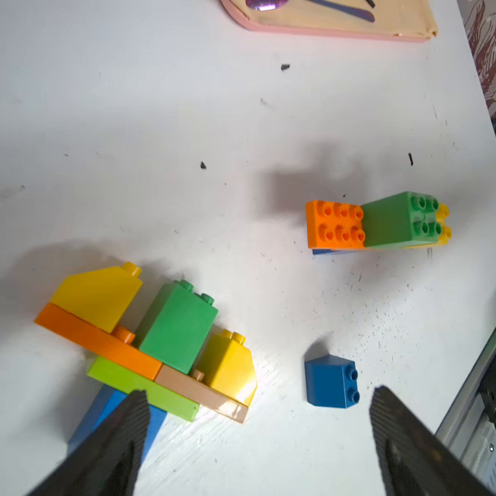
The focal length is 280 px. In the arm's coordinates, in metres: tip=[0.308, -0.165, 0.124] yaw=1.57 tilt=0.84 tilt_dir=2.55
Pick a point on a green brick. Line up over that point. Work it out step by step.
Green brick: pixel (118, 377)
Where the gripper would land: (185, 360)
Gap right in the image: about -0.034 m
Gap up in the image: about -0.005 m
Image right, in the arm's axes = (cos(yaw), sin(yaw)) = (cos(1.57), sin(1.57)) = (0.001, 1.000)
Image up, in the arm's axes = (-sin(yaw), cos(yaw)) = (-1.000, 0.001)
Move = gap right * image right + gap up * image up = -0.034 * (0.001, 1.000) + (-0.005) * (-1.000, 0.001) = (0.005, -0.034) m
Target = tip + move = (0.308, -0.165) + (0.005, -0.034) = (0.313, -0.199) m
Distance to move = sqrt(0.005^2 + (-0.034)^2) = 0.034 m
Lined up before the move (within 0.02 m)? 0.034 >= 0.02, so no
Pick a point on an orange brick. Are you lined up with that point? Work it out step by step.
Orange brick: pixel (55, 319)
Where the gripper would land: (185, 360)
Gap right in the image: about -0.064 m
Gap up in the image: about 0.024 m
Image right, in the arm's axes = (cos(yaw), sin(yaw)) = (cos(1.57), sin(1.57)) = (0.001, 1.000)
Image up, in the arm's axes = (-sin(yaw), cos(yaw)) = (-1.000, 0.001)
Move = gap right * image right + gap up * image up = -0.064 * (0.001, 1.000) + 0.024 * (-1.000, 0.001) = (-0.024, -0.064) m
Target = tip + move = (0.308, -0.165) + (-0.024, -0.064) = (0.284, -0.229) m
Distance to move = sqrt((-0.024)^2 + (-0.064)^2) = 0.068 m
Lined up (within 0.02 m)? 0.068 >= 0.02, so no
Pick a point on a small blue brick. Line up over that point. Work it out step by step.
Small blue brick: pixel (330, 373)
Where the gripper would land: (185, 360)
Gap right in the image: about 0.123 m
Gap up in the image: about -0.022 m
Image right, in the arm's axes = (cos(yaw), sin(yaw)) = (cos(1.57), sin(1.57)) = (0.001, 1.000)
Image up, in the arm's axes = (-sin(yaw), cos(yaw)) = (-1.000, 0.001)
Move = gap right * image right + gap up * image up = 0.123 * (0.001, 1.000) + (-0.022) * (-1.000, 0.001) = (0.022, 0.123) m
Target = tip + move = (0.308, -0.165) + (0.022, 0.123) = (0.330, -0.042) m
Distance to move = sqrt(0.022^2 + 0.123^2) = 0.125 m
Lined up before the move (within 0.02 m)? 0.125 >= 0.02, so no
